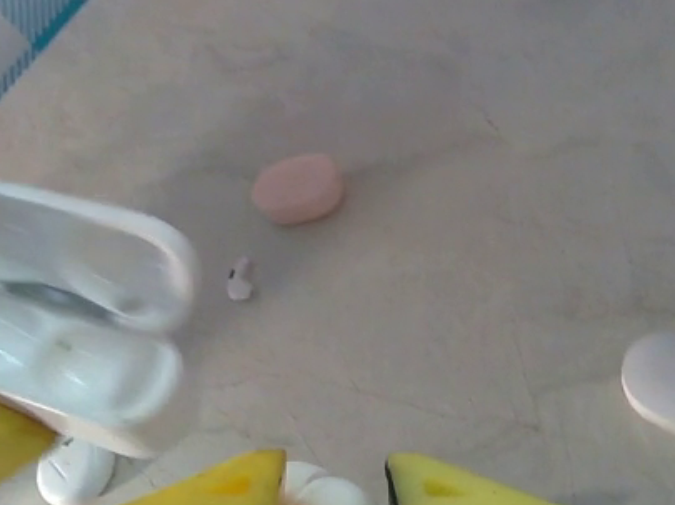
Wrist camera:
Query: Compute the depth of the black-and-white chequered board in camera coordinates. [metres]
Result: not in frame
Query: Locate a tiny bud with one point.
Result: (239,277)
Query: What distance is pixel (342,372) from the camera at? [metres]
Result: 0.374
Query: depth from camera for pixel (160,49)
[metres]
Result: 0.613
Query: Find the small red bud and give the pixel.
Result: not in this picture
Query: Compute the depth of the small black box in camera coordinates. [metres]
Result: no small black box visible
